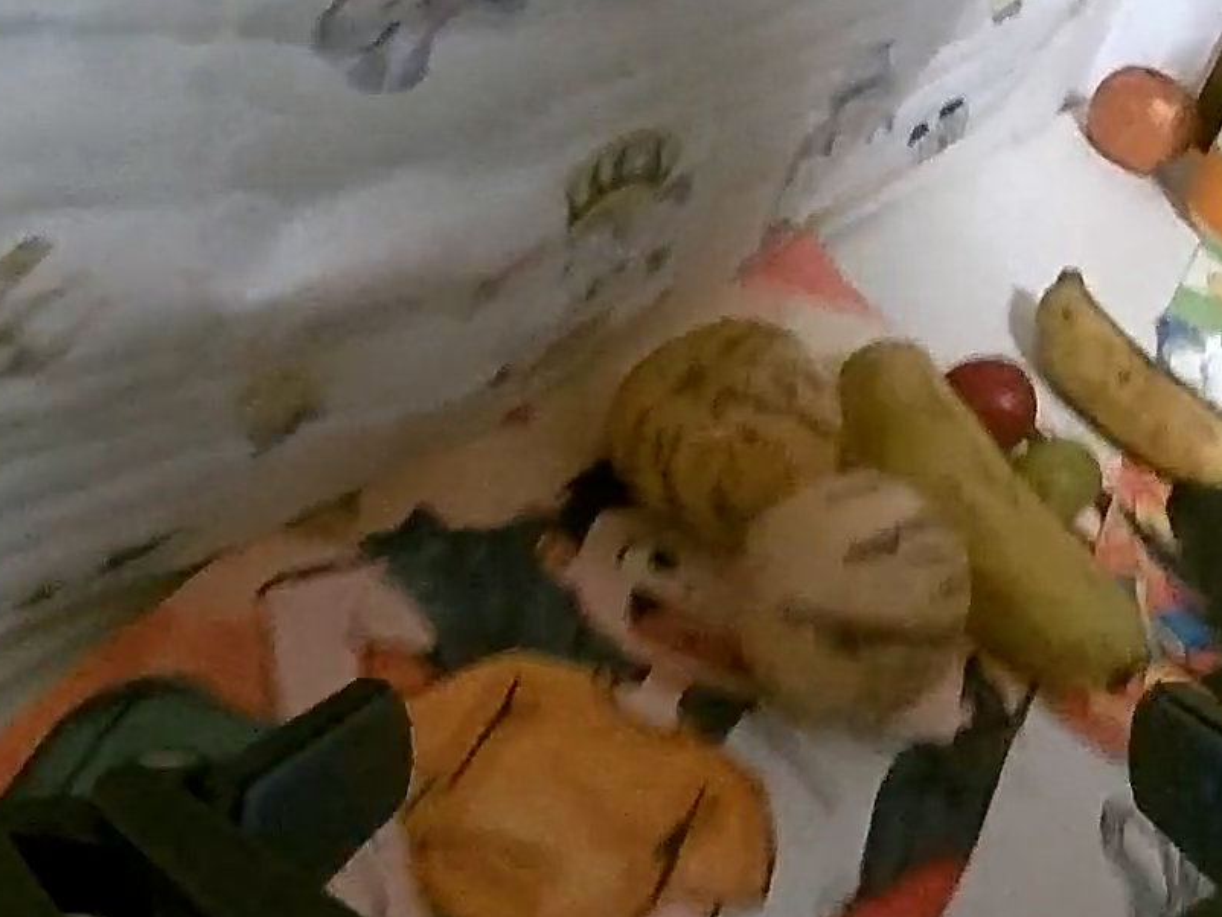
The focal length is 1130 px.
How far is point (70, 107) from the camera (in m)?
0.107
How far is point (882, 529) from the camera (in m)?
0.223
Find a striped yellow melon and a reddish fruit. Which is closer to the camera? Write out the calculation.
Striped yellow melon: at (721, 424), depth ≈ 24.5 cm
Reddish fruit: at (1007, 396), depth ≈ 33.2 cm
Depths: 24.5 < 33.2
Closer to the camera: striped yellow melon
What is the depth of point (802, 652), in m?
0.219
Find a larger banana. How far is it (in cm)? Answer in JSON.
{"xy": [1126, 396], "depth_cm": 36.8}
